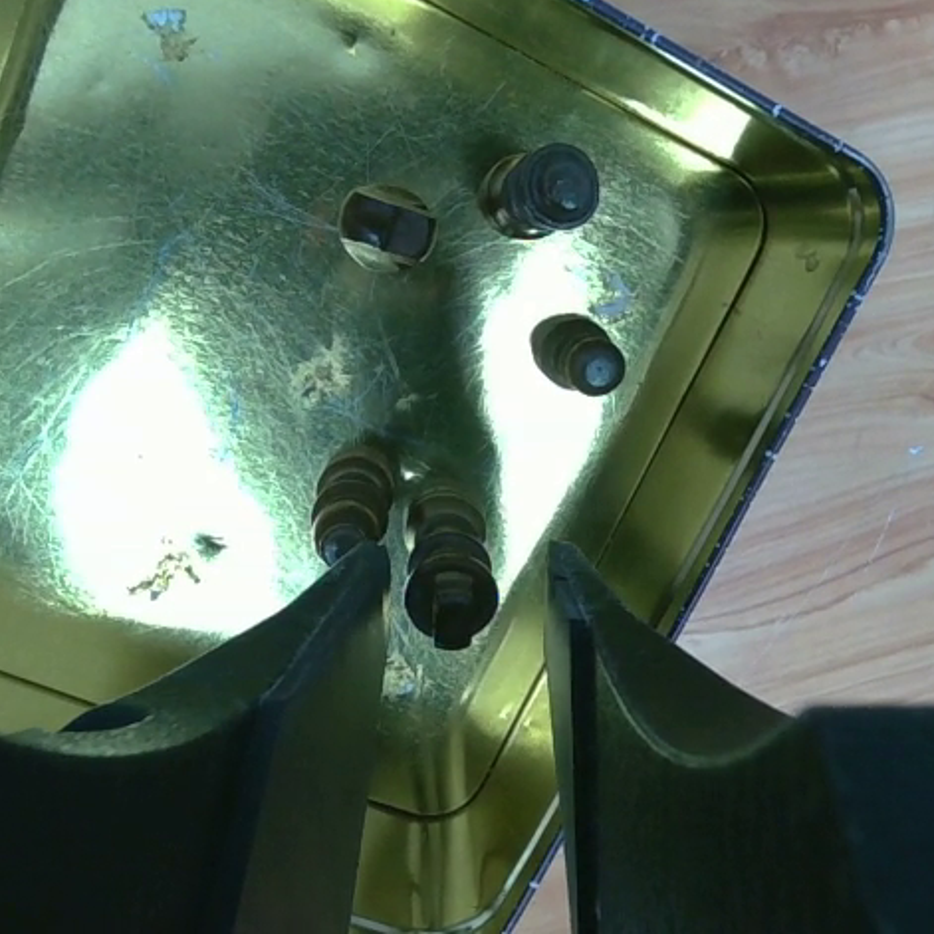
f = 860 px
Q: How far off is the gold tin @ <778, 407> from whoever took this picture (cm)?
A: 14.6 centimetres
Q: How far is the gold tin @ <778, 407> laterally from where the fingertips are (cm)?
A: 5.4 centimetres to the right
